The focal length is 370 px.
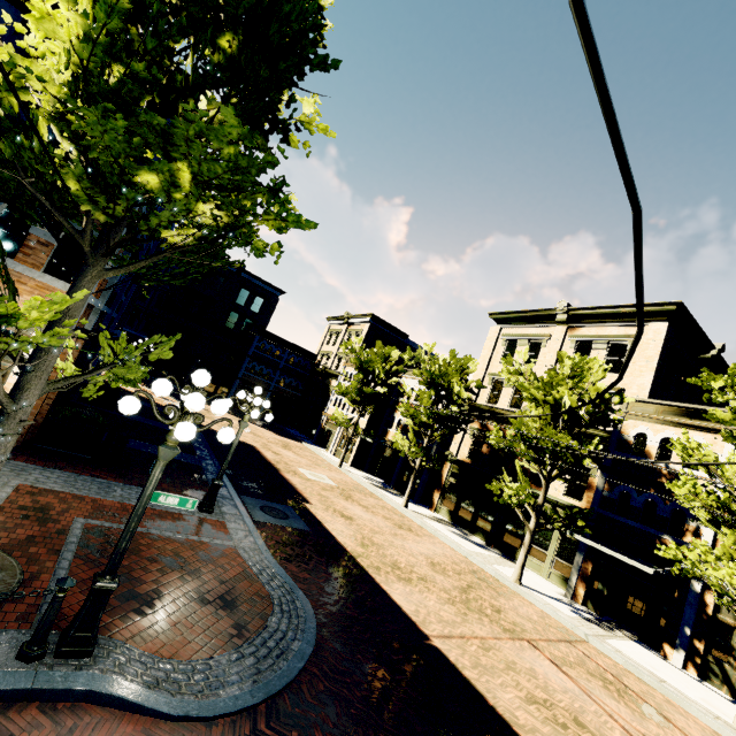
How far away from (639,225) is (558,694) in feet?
36.2

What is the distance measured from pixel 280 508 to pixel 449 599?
635 centimetres

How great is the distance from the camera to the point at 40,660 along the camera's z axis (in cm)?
420

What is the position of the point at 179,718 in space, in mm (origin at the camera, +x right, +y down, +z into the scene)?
(-2193, 4085, 4293)

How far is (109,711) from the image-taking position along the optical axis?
4.10 m

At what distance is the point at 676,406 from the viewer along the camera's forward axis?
16172 millimetres

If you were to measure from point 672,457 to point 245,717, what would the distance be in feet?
60.1

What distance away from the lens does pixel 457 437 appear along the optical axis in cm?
2609

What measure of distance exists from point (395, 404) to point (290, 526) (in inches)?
838

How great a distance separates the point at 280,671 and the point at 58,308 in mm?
5838

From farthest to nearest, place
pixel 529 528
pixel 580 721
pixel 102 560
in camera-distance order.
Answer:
pixel 529 528
pixel 580 721
pixel 102 560

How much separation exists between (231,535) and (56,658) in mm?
5106

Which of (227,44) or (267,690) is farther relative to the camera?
(267,690)

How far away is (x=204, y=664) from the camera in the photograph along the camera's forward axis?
17.0ft

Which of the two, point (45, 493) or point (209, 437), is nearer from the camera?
point (45, 493)

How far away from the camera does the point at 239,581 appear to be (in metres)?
7.58

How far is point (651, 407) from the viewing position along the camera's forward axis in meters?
17.1

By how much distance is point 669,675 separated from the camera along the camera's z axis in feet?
39.1

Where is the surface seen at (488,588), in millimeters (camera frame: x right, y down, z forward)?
(4539, 8317, 13898)

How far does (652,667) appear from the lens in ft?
39.4

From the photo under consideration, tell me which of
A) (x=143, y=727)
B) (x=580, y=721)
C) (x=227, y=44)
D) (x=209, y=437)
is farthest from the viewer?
(x=209, y=437)

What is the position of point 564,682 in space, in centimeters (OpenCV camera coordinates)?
(479, 768, 898)

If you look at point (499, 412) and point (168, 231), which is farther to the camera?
point (499, 412)
